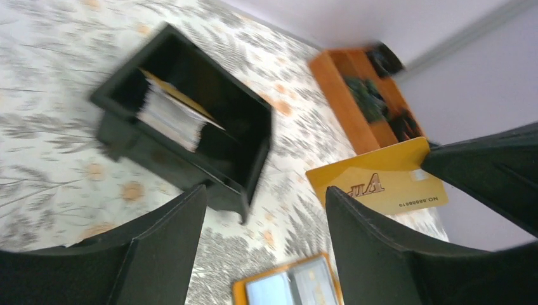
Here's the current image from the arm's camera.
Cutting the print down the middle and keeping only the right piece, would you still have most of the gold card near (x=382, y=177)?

yes

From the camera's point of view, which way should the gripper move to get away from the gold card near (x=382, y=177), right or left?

left

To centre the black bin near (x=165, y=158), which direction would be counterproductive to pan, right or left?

right

